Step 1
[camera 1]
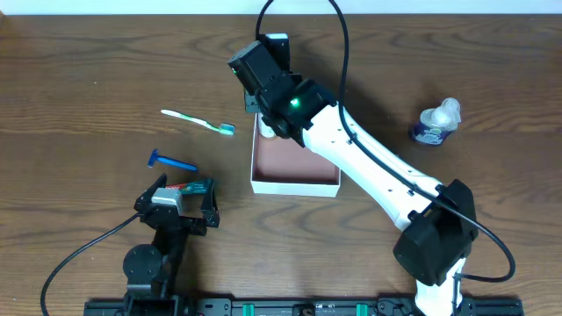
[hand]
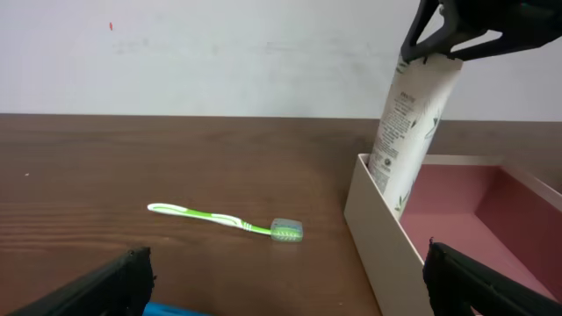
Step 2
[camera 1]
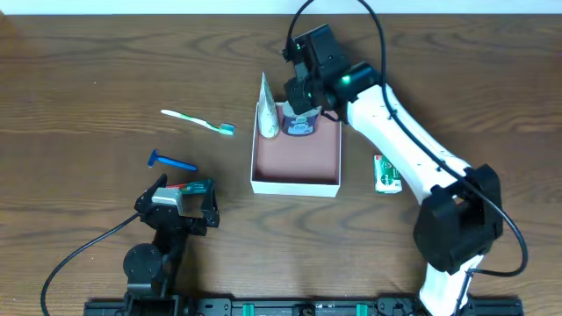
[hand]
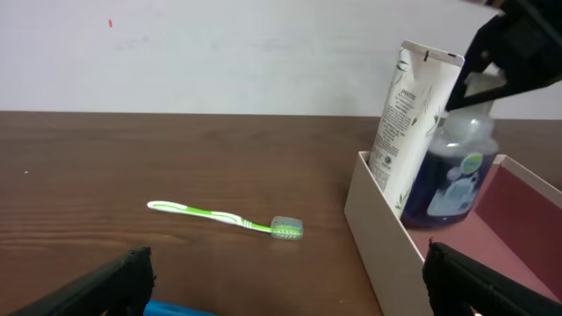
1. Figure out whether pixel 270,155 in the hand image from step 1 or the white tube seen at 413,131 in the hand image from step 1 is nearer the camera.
the white tube seen at 413,131 in the hand image from step 1
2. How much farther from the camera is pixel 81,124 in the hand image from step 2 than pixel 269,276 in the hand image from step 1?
235 millimetres
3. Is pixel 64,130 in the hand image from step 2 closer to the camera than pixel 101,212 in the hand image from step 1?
no
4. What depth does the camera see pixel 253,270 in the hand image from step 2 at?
around 286 millimetres
